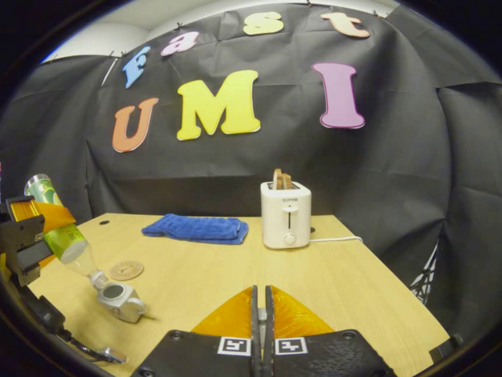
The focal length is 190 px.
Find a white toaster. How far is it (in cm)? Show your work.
Pixel: (286, 203)
Edges: (261, 215), (310, 214)
Span in pixels = sqrt((310 - 261)^2 + (215 - 214)^2) = 49 px
True span ≈ 11.9 cm
Distance = focal length * true span / span in pixels = 190 * 11.9 / 49 = 46.1 cm
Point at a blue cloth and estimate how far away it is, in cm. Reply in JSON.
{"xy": [194, 229], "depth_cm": 61.1}
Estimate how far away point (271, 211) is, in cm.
46.5
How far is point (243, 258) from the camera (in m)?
0.459
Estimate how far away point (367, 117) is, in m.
0.492
